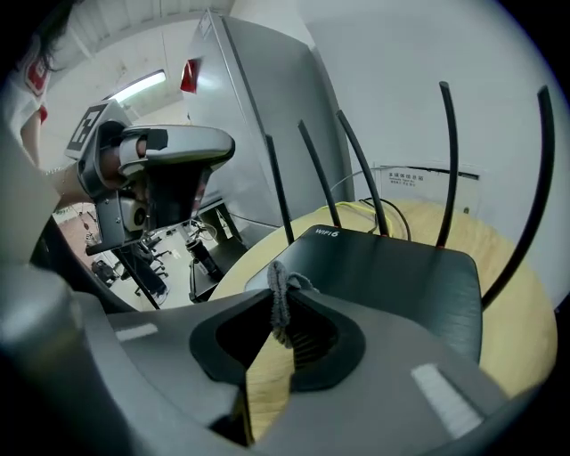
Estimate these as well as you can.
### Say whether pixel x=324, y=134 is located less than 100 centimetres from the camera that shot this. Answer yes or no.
yes

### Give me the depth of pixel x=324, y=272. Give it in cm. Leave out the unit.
14.5

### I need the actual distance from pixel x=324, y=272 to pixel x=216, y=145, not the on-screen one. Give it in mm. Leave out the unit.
169

